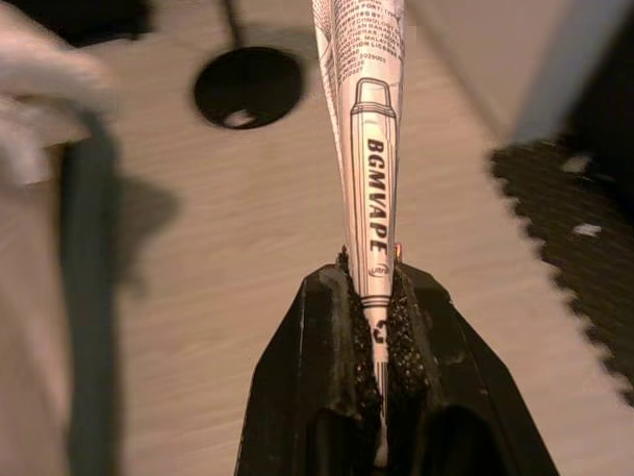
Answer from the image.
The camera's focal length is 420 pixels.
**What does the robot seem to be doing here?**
It seems to be picking up or carrying a piece of litter, perhaps to tidy the floor.

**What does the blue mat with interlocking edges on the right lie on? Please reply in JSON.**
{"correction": "the mat with interlocking edges is black, not blue", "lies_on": "a pale floor"}

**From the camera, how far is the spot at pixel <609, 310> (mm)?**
Approximately 781 mm.

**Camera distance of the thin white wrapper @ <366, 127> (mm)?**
Approximately 90 mm.

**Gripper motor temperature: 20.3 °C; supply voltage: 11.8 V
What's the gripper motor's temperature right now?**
20.3 °C

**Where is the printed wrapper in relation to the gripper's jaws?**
The wrapper's lower end is held between the two black jaws.

